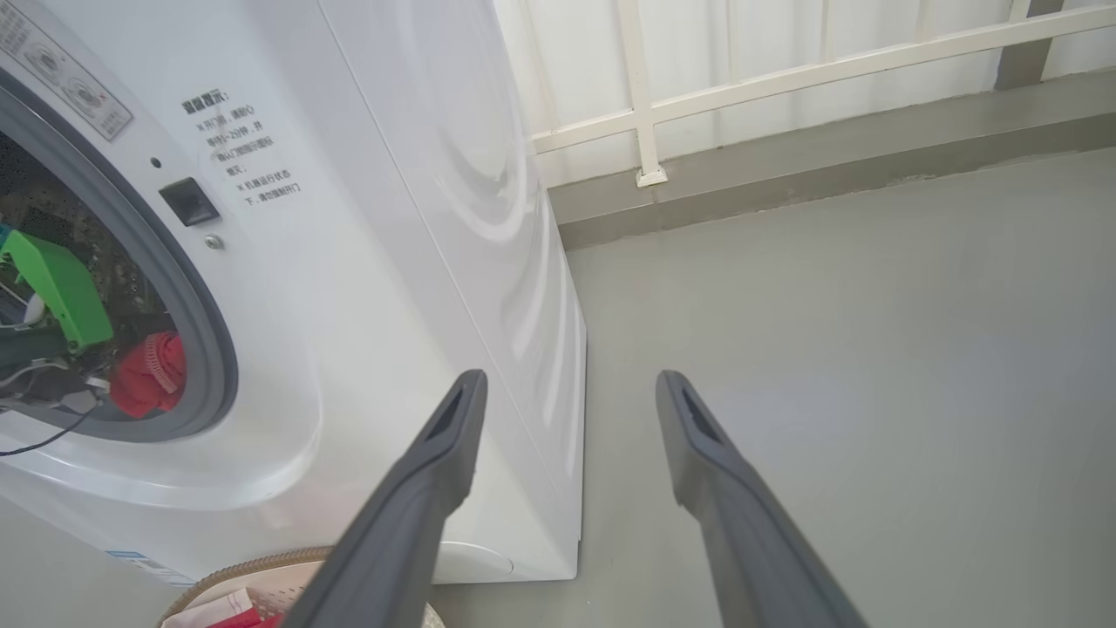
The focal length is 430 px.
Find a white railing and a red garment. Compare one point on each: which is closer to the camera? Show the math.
White railing: pixel (1024, 29), depth ≈ 72.2 cm
Red garment: pixel (149, 376), depth ≈ 30.1 cm
Comparison: 30.1 < 72.2
Answer: red garment
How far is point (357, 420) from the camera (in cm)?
27.0
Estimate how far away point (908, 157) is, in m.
0.844
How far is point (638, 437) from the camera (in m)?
0.556
